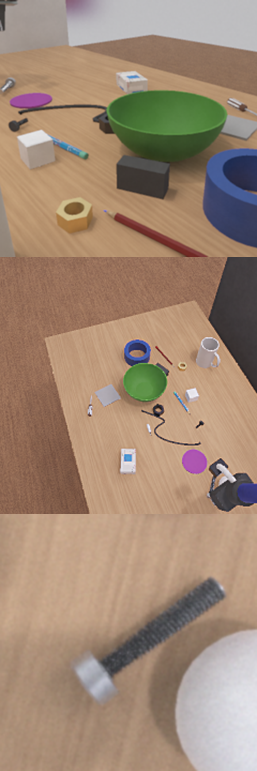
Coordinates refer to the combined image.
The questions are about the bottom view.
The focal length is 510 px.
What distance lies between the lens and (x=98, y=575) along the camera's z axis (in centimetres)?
22.3

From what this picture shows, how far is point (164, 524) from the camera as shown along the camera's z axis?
22.5 cm

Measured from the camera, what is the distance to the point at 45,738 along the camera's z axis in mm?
226

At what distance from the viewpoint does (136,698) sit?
23.0 centimetres

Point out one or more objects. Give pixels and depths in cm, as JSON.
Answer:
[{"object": "bolt", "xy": [146, 639], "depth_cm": 21.1}]

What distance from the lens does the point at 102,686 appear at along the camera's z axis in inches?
8.06

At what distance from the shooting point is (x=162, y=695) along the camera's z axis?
23.1 cm

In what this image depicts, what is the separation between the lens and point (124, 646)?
0.21m

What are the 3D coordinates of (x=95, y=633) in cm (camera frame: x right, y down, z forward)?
(-1.4, -0.4, 22.5)

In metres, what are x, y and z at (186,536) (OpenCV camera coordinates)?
(0.026, -0.048, 0.226)

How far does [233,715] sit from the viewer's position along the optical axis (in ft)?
0.57
